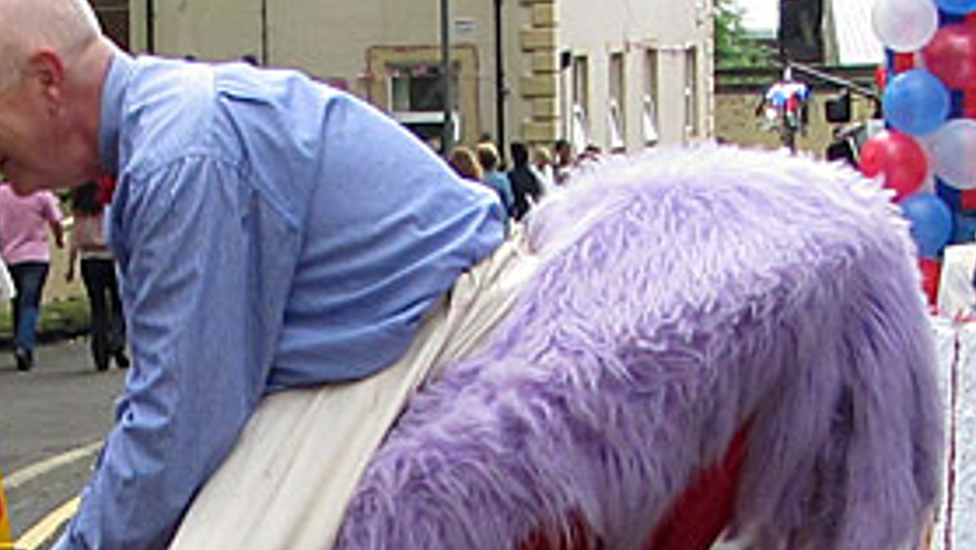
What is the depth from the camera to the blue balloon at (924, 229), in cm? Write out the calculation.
Edges: (916, 193), (941, 257)
Real size across the view ~ 34.6 cm
Apparent size = sqrt((941 - 916)**2 + (257 - 193)**2) = 69 px
Focal length ~ 3260 px
Distance = focal length * real size / apparent size = 3260 * 34.6 / 69 = 1634.7 cm
